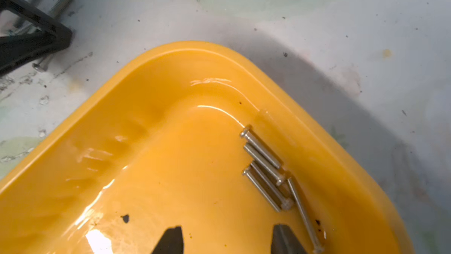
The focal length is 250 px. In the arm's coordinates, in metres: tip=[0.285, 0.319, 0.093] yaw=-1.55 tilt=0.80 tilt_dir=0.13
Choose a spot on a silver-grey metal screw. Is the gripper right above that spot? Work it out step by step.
Silver-grey metal screw: pixel (318, 249)
Going straight down, the gripper lands at: (235, 215)
Gap right in the picture ≈ 0.052 m
Gap up in the picture ≈ -0.016 m
Picture right, in the arm's axes = (cos(yaw), sin(yaw)) = (cos(-1.55), sin(-1.55)) = (0.021, -1.000)
Picture up, in the arm's axes = (-sin(yaw), cos(yaw)) = (1.000, 0.021)
Move = gap right × picture right + gap up × picture up = 0.052 × (0.021, -1.000) + (-0.016) × (1.000, 0.021) = (-0.015, -0.052) m
Goal = tip + move = (0.285, 0.319) + (-0.015, -0.052) = (0.270, 0.267) m
Length of the move = √((-0.015)² + (-0.052)²) = 0.054 m
Lined up (within 0.02 m)? 0.054 ≥ 0.02, so no
